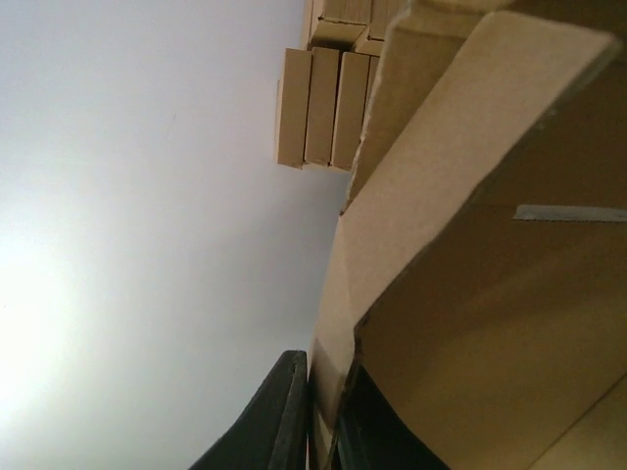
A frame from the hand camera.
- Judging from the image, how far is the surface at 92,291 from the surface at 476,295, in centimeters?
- about 69 centimeters
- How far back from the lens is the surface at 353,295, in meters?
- about 0.07 meters
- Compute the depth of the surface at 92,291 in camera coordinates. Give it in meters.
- about 0.64 meters
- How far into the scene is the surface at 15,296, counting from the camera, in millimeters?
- about 628 millimeters
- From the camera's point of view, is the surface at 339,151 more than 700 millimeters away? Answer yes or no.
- no
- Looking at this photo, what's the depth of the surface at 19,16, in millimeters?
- about 568 millimeters
